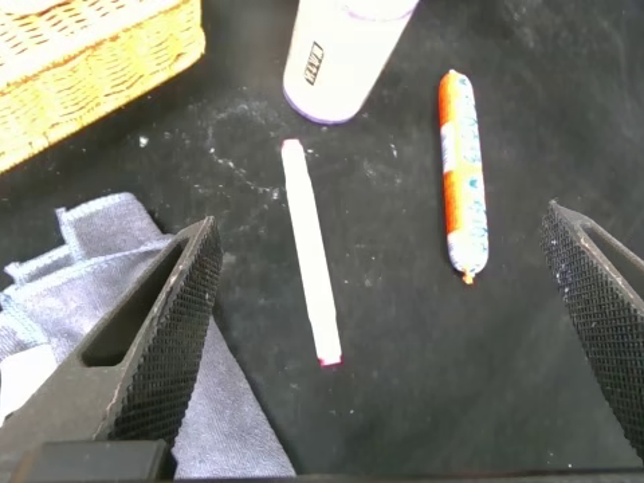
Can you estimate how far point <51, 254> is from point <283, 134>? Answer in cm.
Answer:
Close to 16.3 centimetres.
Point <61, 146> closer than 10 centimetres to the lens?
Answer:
no
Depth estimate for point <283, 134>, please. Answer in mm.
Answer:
That's 315 millimetres.
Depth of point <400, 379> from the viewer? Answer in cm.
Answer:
Its depth is about 27.8 centimetres.
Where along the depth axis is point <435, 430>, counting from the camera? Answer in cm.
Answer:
Depth: 27.2 centimetres.
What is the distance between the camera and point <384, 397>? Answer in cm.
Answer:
Point <384, 397> sits about 27.2 centimetres away.
